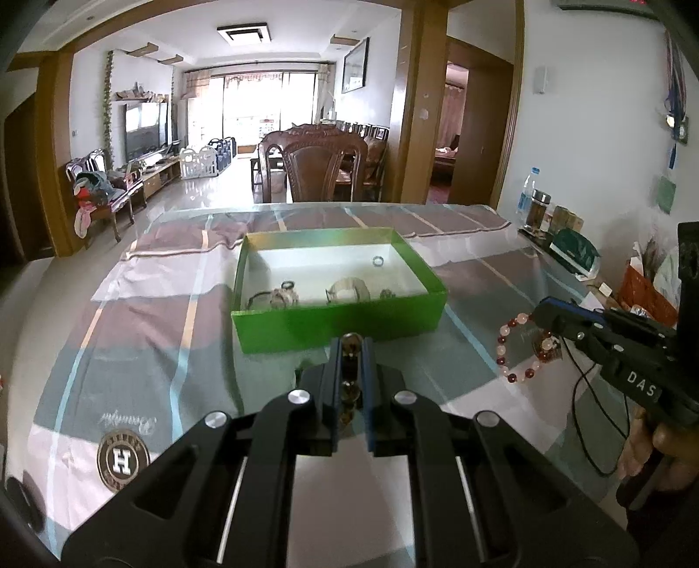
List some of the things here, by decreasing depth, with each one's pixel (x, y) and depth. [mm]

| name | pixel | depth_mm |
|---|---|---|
| brown wooden chair | [375, 139] | 2576 |
| brown wooden chair | [312, 155] | 999 |
| clear plastic bottle | [524, 203] | 863 |
| brown glass jar | [541, 200] | 765 |
| green box | [301, 327] | 306 |

